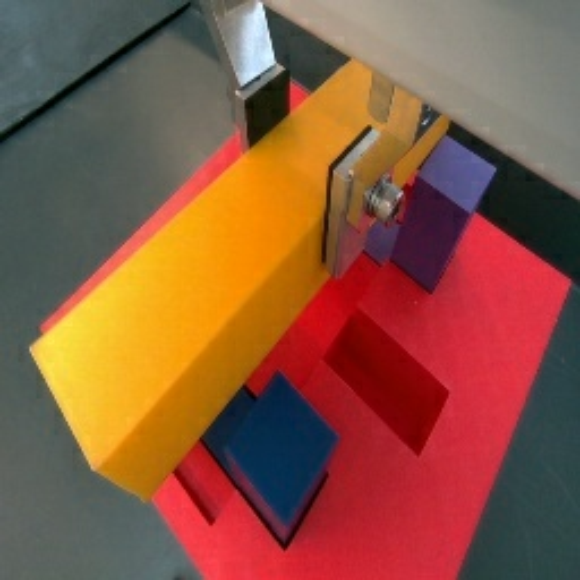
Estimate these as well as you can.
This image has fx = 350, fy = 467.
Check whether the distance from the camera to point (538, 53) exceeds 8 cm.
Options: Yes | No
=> No
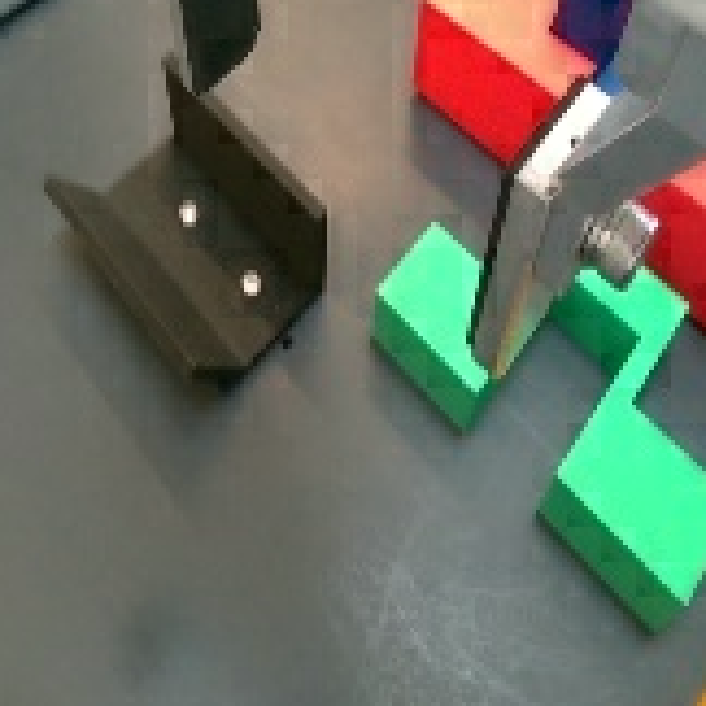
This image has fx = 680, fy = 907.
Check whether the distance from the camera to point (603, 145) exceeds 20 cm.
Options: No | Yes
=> No
